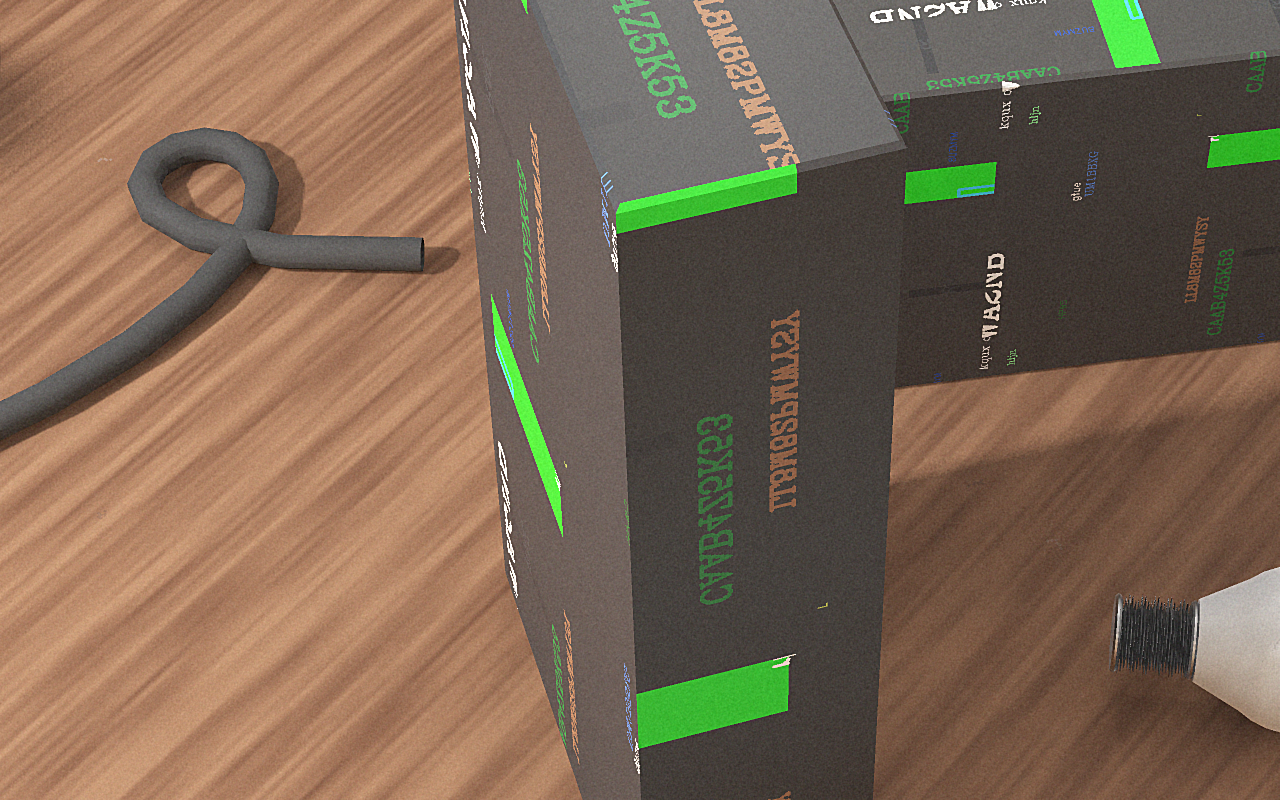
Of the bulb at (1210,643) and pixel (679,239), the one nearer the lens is pixel (679,239).
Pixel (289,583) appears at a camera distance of 570 mm.
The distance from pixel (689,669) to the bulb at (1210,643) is 120 mm.
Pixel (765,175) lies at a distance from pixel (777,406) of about 42 mm.
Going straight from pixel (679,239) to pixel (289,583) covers 205 mm.
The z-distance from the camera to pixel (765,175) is 381 mm.
